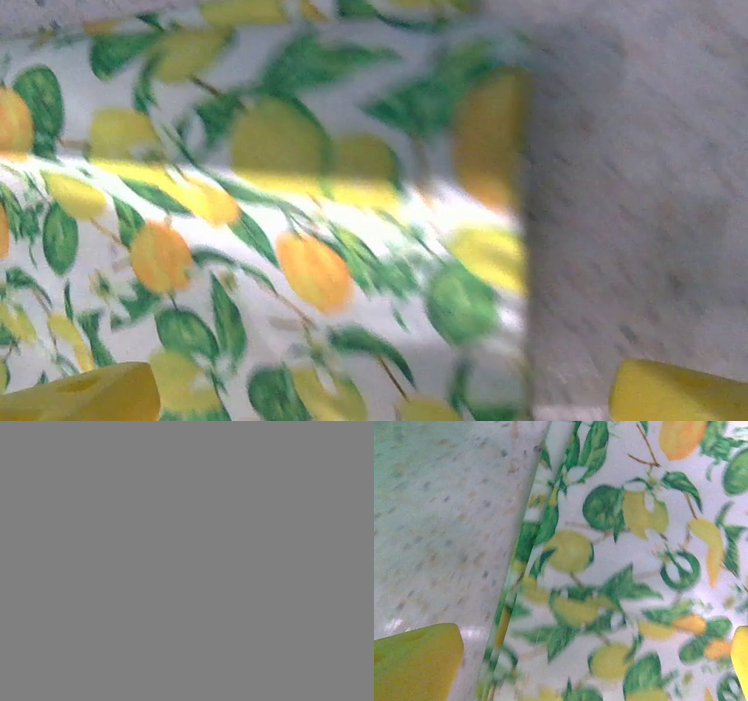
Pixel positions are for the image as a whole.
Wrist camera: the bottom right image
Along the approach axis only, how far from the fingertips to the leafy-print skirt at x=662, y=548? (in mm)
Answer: 51 millimeters
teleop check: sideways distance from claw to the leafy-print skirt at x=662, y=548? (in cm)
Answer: 3.3 centimeters right
